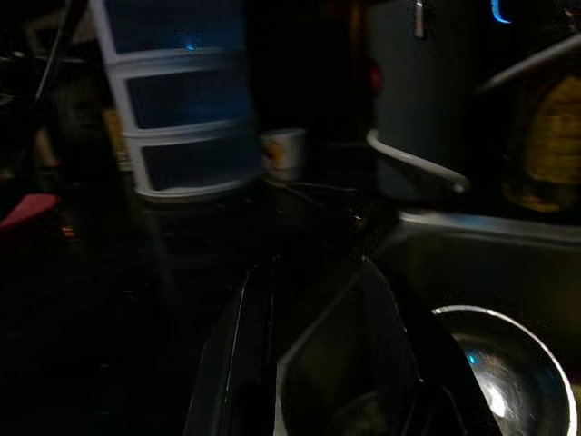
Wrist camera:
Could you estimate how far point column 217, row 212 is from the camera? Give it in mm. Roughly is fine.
517
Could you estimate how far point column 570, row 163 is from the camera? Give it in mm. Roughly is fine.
386
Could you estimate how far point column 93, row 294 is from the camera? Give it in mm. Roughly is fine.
327
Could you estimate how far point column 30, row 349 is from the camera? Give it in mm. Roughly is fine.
261
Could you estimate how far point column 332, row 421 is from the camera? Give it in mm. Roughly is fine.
299
